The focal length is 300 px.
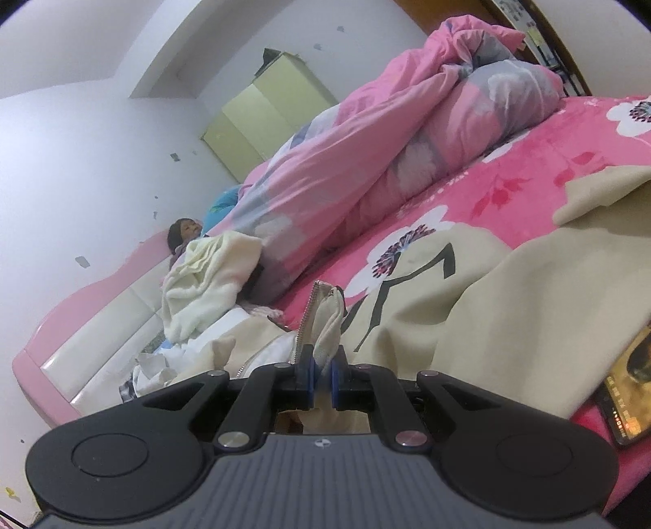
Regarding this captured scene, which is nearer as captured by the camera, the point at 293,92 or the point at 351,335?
the point at 351,335

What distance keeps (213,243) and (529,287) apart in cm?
67.0

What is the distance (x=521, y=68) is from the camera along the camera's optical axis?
1.676 ft

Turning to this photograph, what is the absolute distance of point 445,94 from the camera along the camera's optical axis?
1.973 feet

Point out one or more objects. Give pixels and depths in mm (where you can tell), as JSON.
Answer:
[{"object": "zipper", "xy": [307, 321]}, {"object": "phone", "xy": [629, 390]}, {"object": "jacket", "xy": [468, 326], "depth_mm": 214}, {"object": "wardrobe", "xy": [268, 110], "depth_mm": 2023}, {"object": "pink quilt", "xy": [406, 154], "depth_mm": 670}, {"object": "pink-and-white headboard", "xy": [101, 329], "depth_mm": 1055}]

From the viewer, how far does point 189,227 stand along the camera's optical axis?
1483 mm

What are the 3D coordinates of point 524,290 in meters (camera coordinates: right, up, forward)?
(0.153, -0.009, 0.194)

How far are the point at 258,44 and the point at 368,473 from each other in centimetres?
292.2

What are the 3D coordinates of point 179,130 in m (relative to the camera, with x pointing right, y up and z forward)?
(-1.188, 1.237, 2.103)

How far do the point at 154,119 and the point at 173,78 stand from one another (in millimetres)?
818

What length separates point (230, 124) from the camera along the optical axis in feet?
6.953

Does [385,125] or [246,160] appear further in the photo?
[246,160]

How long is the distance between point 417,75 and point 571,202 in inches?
22.50

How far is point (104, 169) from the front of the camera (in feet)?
4.680

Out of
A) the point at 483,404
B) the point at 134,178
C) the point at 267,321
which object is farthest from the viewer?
the point at 134,178

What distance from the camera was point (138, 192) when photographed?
1587mm

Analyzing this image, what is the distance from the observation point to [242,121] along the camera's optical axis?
6.850 feet

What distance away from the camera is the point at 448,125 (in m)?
0.613
